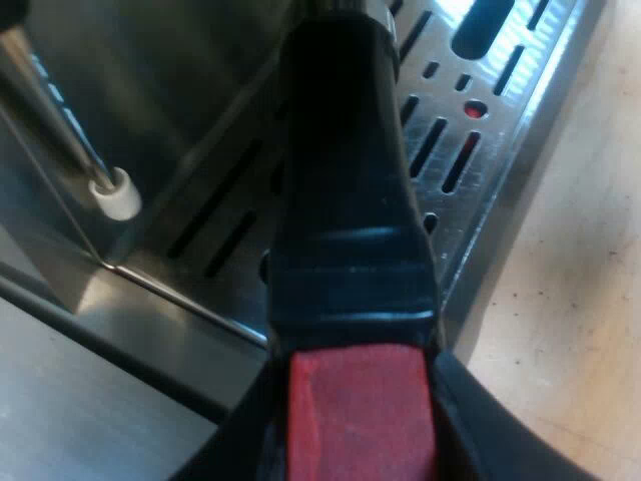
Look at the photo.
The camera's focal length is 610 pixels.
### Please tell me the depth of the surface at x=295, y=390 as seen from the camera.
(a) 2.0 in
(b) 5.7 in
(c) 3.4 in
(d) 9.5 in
c

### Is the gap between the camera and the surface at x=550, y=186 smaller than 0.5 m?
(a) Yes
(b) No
a

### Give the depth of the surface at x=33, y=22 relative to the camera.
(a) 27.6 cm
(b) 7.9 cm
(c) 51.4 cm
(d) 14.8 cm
d

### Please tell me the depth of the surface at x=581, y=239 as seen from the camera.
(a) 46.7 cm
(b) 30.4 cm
b

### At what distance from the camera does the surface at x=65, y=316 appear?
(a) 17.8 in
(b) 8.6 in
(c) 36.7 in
b

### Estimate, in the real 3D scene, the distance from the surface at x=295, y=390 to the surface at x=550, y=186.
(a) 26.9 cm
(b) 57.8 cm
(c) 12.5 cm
a

